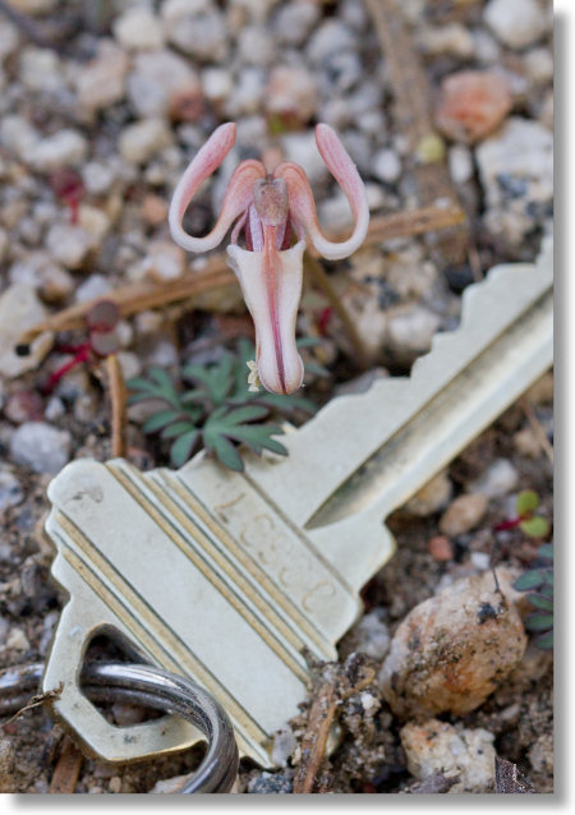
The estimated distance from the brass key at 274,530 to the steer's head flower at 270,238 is 22 millimeters.
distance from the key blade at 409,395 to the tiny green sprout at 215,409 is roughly 14 millimeters
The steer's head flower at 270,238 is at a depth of 103 millimeters.
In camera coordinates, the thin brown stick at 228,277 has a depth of 126 millimeters.
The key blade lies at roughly 119 millimeters from the camera.
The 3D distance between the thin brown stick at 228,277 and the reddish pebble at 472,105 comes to 25 millimeters.
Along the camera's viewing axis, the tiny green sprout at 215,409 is 119 millimeters out.
